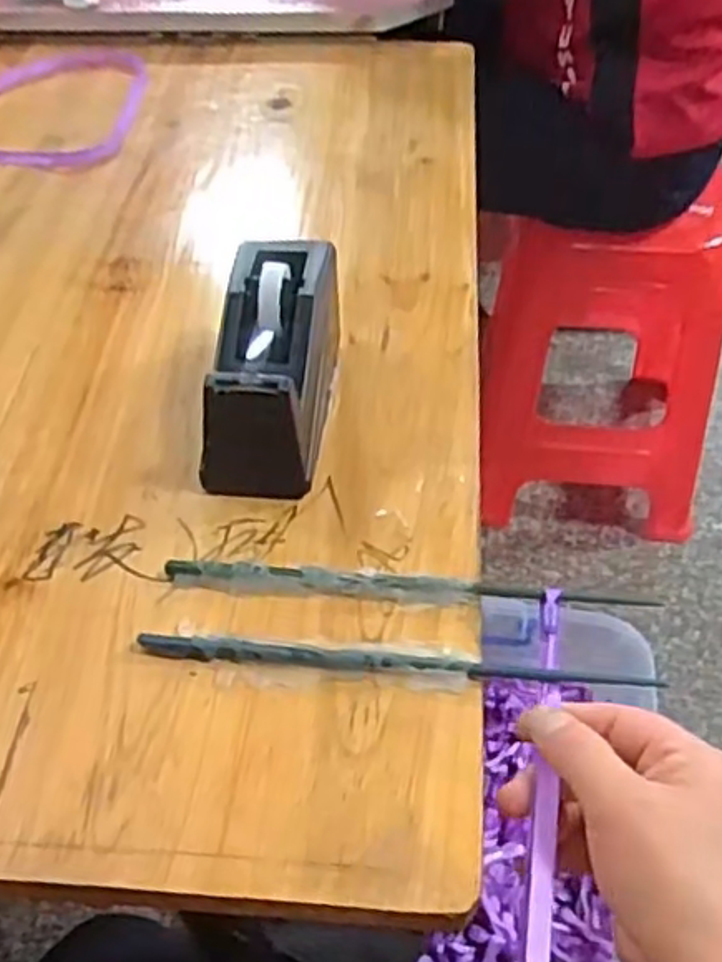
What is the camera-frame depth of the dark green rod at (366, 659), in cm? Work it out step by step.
Edge pixels: (137, 643), (662, 682)
Real span across the view ≈ 24.0 cm
Apparent span = √((662 − 137)² + (682 − 643)²) = 526 px
Focal length ≈ 940 px
Distance from the camera = focal length × real span ÷ apparent span = 940 × 24.0 ÷ 526 = 42.9 cm
